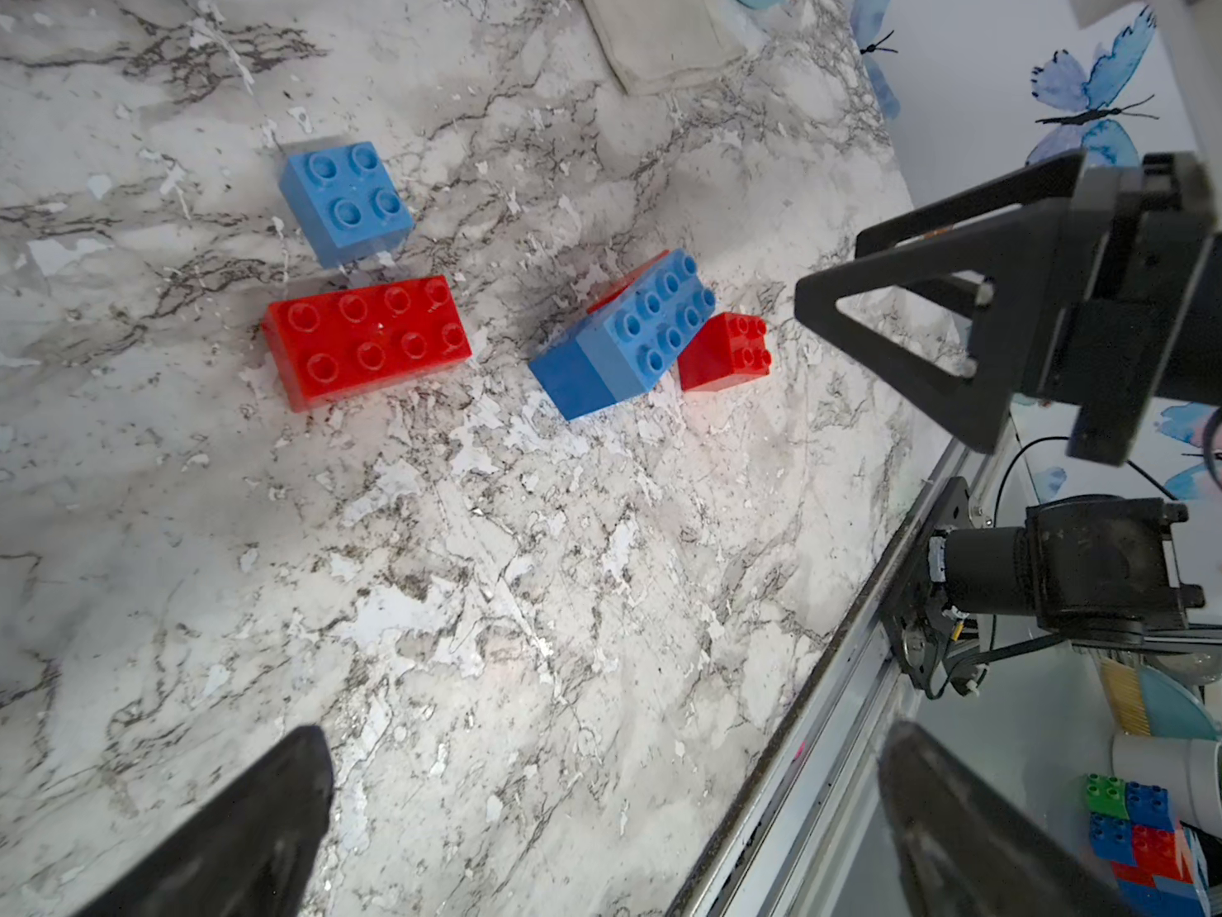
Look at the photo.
Which side of the small blue brick at x=1109, y=832, right or left as the camera sees it, would you poke so that it slides farther from the lego at x=338, y=188?
Answer:
left
Is the list [the small blue brick at x=1109, y=832, the lego at x=338, y=188] already sorted by image x from smallest to largest, with x growing rightward?
Answer:
no
Dragging both straight at the camera, does the lego at x=338, y=188 reach it after the small blue brick at x=1109, y=832?
Answer:
no
A robot must reject the incorrect claim about distance to the camera. Which does it reject: the lego at x=338, y=188 is nearer or the small blue brick at x=1109, y=832 is nearer?
Answer:
the small blue brick is nearer
If a scanner read this picture from top to bottom, which of the small blue brick at x=1109, y=832 or the lego at x=338, y=188 would get scanned first?
Answer:
the lego
